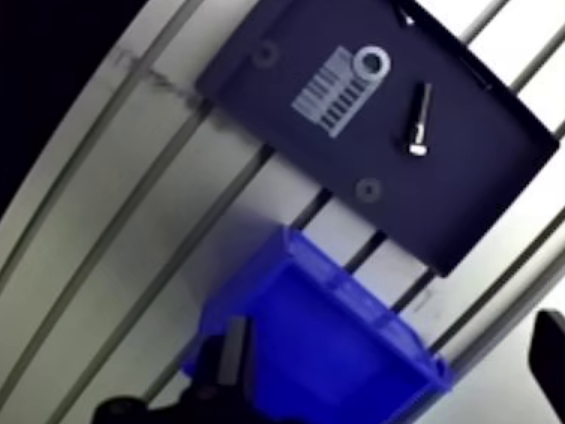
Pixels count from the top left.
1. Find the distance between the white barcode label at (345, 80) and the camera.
Roughly 353 mm.
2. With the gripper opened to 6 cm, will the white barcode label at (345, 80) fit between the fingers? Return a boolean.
True
